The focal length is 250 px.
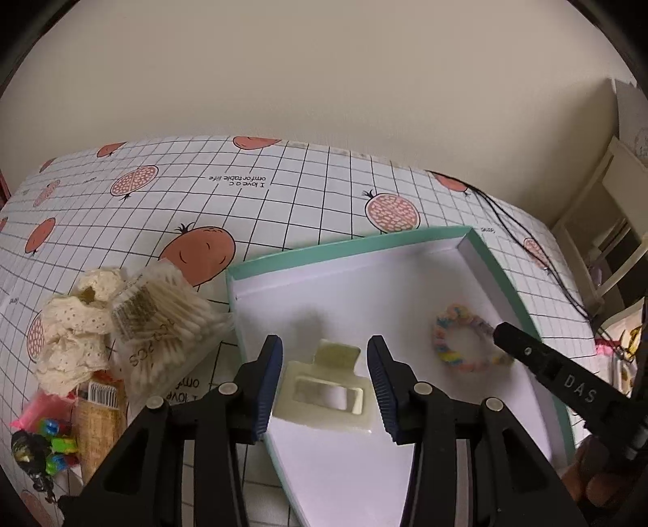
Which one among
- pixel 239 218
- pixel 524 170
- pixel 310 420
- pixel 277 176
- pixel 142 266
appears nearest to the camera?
pixel 310 420

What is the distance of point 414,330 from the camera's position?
17.5 centimetres

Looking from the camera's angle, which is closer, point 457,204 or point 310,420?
point 310,420

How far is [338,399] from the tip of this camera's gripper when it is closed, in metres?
0.032

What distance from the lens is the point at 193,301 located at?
0.427 ft

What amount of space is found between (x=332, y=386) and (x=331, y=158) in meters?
0.271

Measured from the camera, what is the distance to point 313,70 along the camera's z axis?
0.262 m

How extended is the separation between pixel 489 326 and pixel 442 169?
0.295 m

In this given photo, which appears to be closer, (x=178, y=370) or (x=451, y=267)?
(x=178, y=370)

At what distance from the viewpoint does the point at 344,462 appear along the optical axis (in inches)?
4.71

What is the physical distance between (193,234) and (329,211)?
0.130 m

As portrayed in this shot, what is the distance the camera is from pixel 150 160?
0.257 metres

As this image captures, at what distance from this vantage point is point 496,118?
0.869 feet

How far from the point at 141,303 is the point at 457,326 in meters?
0.230

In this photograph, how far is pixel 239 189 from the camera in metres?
0.237

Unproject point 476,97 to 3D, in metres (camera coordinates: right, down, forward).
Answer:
(0.233, -0.276, 0.249)

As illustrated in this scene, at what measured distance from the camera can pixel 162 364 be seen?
0.110m

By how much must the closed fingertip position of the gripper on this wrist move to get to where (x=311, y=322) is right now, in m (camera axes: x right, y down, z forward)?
(-0.008, -0.005, 0.037)

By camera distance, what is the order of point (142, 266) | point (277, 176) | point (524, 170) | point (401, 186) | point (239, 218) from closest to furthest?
point (142, 266)
point (239, 218)
point (277, 176)
point (401, 186)
point (524, 170)

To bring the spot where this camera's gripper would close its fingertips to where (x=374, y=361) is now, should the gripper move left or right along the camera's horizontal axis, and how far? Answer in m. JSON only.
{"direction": "right", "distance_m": 0.023}

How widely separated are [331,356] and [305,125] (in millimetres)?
342

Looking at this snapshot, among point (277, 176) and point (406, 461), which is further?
point (277, 176)

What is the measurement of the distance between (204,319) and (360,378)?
0.092 meters

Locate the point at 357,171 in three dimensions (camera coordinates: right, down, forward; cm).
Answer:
(4.2, -13.1, 28.5)

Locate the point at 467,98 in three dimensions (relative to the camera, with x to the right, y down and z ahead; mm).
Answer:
(220, -272, 256)

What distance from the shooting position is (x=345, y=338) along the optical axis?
0.540ft

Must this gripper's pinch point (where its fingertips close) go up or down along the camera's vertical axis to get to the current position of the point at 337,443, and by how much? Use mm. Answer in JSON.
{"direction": "down", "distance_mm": 64}
